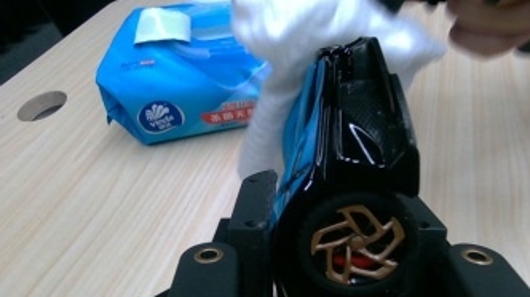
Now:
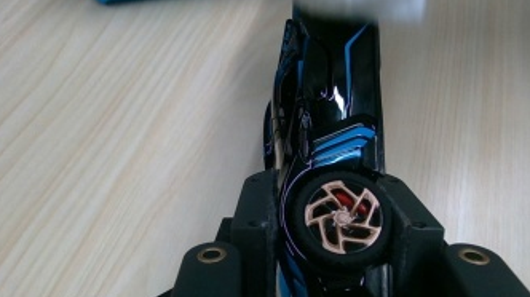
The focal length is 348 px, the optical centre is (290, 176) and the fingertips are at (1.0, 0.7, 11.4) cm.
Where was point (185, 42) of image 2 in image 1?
[206, 174]
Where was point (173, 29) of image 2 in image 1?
[197, 163]
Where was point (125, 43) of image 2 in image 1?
[161, 176]
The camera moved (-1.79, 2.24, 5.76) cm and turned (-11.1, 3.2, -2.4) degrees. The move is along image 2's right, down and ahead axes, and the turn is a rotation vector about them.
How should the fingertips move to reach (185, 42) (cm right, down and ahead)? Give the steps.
Same point in image 1: (206, 174)
Lens distortion: small
Corrected for the turn = (206, 174) rotated by (11.1, -3.2, 2.4) degrees = (185, 101)
Parallax in y = 101 − 42 = 59 px
Pixels from centre = 101 − 176 = -75 px
Depth = (focal length × move down − pixels from centre × move ahead) ÷ parallax = (348 × 2.24 − (-75) × 5.76) ÷ 59 = (779.52 − (-432)) ÷ 59 = 1211.52 ÷ 59 = 20.5 cm
Right of the camera = (x − centre x) × depth ÷ focal length = (185 − 290) × 20.5 ÷ 348 = -6.2 cm
Down from the camera = (y − centre y) × depth ÷ focal length = (42 − 176) × 20.5 ÷ 348 = -7.9 cm
From the fingertips = (right, down, depth) − fingertips = (-6.2, -7.9, 20.5) − (1.0, 0.7, 11.4) = (-7.2, -8.6, 9.1) cm
Between the fingers? no
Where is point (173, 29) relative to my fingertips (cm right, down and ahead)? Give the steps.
Same point in image 1: (197, 163)
Lens distortion: small
Corrected for the turn = (197, 163) rotated by (11.1, -3.2, 2.4) degrees = (175, 89)
Parallax in y = 89 − 29 = 60 px
Pixels from centre = 89 − 176 = -87 px
Depth = (focal length × move down − pixels from centre × move ahead) ÷ parallax = (348 × 2.24 − (-87) × 5.76) ÷ 60 = (779.52 − (-501.12)) ÷ 60 = 1280.64 ÷ 60 = 21.3 cm
Right of the camera = (x − centre x) × depth ÷ focal length = (173 − 290) × 21.3 ÷ 348 = -7.2 cm
Down from the camera = (y − centre y) × depth ÷ focal length = (29 − 176) × 21.3 ÷ 348 = -9.0 cm
From the fingertips = (right, down, depth) − fingertips = (-7.2, -9.0, 21.3) − (1.0, 0.7, 11.4) = (-8.2, -9.7, 9.9) cm
Between the fingers? no
